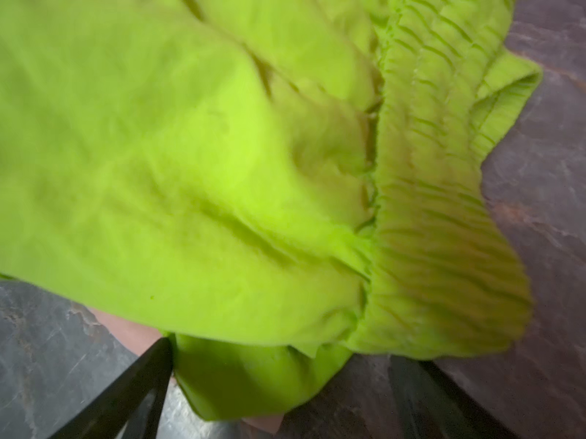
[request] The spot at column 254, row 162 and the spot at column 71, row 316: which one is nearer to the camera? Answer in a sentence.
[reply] The spot at column 254, row 162 and the spot at column 71, row 316 differ in depth, and the closer of them is the spot at column 254, row 162.
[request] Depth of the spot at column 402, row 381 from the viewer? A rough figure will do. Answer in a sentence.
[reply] The range from the camera to the spot at column 402, row 381 is 9 cm.
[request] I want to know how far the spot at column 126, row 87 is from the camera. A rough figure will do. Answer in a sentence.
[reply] Judging by eye, the spot at column 126, row 87 is 8 cm from the camera.
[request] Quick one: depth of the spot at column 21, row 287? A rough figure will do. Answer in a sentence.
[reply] The spot at column 21, row 287 has a depth from the camera of 14 cm.
